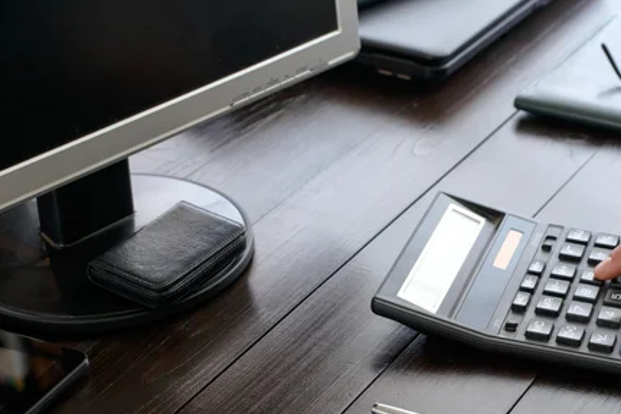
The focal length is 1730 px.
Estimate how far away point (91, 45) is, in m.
0.958
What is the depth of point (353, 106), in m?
1.246
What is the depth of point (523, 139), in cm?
119.9
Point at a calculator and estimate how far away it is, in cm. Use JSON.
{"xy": [539, 294], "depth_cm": 100.0}
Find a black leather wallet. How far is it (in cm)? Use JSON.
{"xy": [169, 256], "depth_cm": 102.8}
